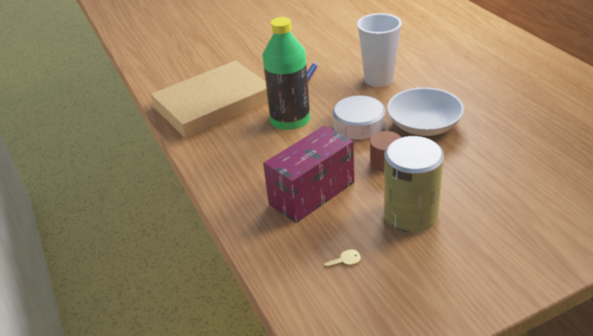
Range to the key at column 346, row 259?
About 81.0cm

Tell me the distance from the viewpoint to the bowl at column 425, row 110.
About 105.5cm

depth check: the surface at column 112, row 166 vs the cup at column 379, row 47, which is farther
The surface at column 112, row 166

How far would I have to move to get from the cup at column 379, row 47 to the box at column 309, row 173 in a straight line?
About 33.7cm

Determine whether the surface at column 122, row 283 is located at a distance greater than 87cm from the camera.
Yes

Is the box at column 309, row 173 out past 100cm from the camera?
No

Is the surface at column 281, row 141 less than 60cm from the camera?
No

Compute the depth of the surface at column 362, row 141 in camera coordinates.
About 101.0cm

